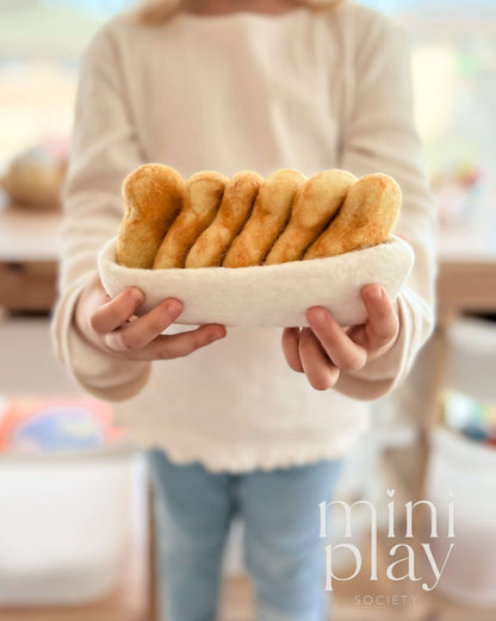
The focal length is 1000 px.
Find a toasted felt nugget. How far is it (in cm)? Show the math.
Location: (148, 212)
Edge pixels: (130, 266), (162, 166)
Size in pixels = √((162 − 130)² + (266 − 166)²) = 105 px
Real size ≈ 5.8 cm
Distance from the camera = focal length × real size ÷ size in pixels = 1000 × 5.8 ÷ 105 = 55.2 cm
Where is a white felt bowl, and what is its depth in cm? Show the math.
Location: (267, 286)
Edge pixels: (107, 291), (405, 279)
Size in pixels = √((405 − 107)² + (291 − 279)²) = 298 px
Real size ≈ 16.7 cm
Distance from the camera = focal length × real size ÷ size in pixels = 1000 × 16.7 ÷ 298 = 56.0 cm
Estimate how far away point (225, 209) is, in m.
0.55
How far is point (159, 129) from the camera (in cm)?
76.9
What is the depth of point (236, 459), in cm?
83.3
